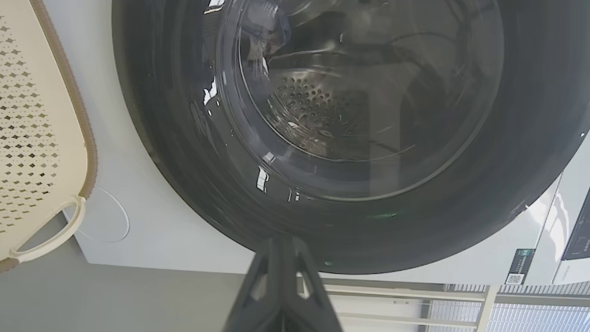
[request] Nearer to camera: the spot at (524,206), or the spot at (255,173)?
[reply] the spot at (524,206)
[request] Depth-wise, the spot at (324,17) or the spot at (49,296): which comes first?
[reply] the spot at (324,17)
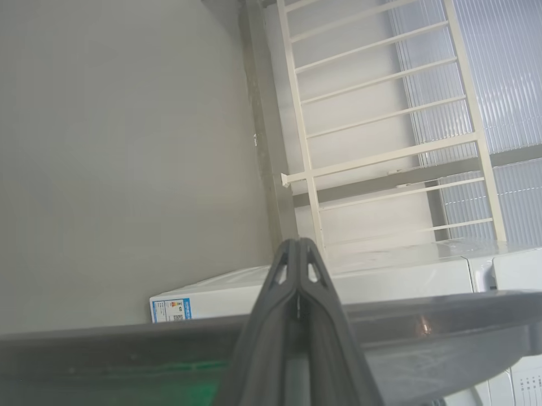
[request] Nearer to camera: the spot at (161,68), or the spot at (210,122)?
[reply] the spot at (161,68)
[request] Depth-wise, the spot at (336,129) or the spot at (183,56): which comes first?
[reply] the spot at (183,56)
